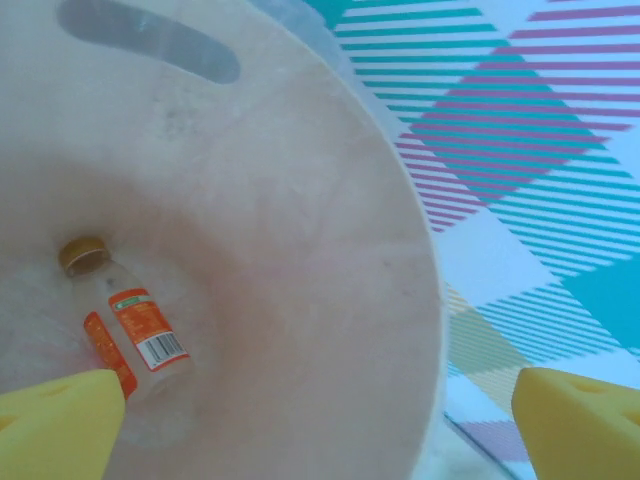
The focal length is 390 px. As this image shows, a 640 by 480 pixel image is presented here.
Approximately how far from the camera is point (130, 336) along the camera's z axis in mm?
323

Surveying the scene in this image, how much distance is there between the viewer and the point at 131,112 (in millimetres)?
245

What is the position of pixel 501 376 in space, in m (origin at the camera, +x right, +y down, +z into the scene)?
(0.208, 0.150, 0.432)

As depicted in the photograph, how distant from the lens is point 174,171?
288mm

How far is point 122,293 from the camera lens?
1.131 feet

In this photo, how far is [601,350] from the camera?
0.340 meters

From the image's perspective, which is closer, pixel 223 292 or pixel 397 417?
pixel 397 417

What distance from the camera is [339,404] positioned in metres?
0.199

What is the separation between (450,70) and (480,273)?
0.182 meters

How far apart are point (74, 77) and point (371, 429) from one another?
0.773ft

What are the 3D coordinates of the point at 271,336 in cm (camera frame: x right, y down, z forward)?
(-3.3, 7.3, 30.0)

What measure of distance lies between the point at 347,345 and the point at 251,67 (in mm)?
161

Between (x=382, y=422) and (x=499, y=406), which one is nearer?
(x=382, y=422)

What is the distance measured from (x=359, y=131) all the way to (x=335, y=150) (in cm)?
2.0

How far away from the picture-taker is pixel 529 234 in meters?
0.303

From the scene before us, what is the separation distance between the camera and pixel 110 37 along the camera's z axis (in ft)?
0.652

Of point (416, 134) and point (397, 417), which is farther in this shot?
point (416, 134)

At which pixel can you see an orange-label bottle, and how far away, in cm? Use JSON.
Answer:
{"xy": [125, 325], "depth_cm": 32.6}
